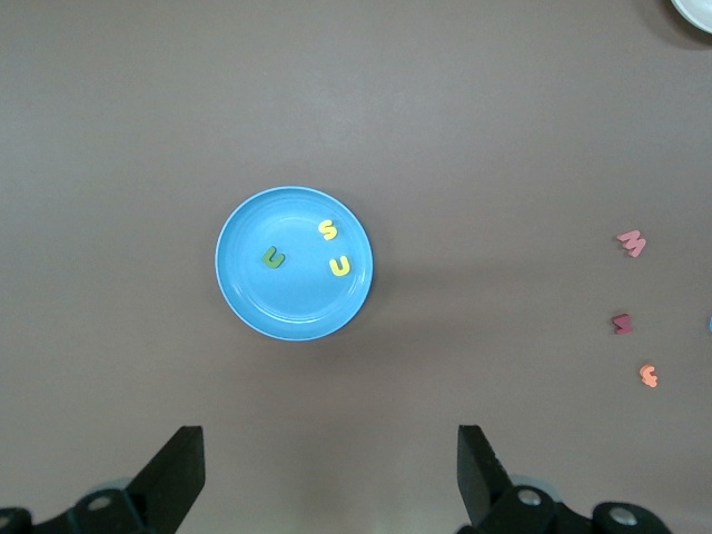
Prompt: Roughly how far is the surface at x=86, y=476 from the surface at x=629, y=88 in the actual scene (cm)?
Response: 90.9 centimetres

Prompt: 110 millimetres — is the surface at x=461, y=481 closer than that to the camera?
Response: Nope

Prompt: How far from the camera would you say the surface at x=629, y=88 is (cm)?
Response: 51.4 centimetres

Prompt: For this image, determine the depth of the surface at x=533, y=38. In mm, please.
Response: 504 millimetres

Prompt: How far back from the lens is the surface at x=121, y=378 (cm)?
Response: 60.2 centimetres

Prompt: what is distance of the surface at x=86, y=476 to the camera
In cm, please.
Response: 63.6 centimetres

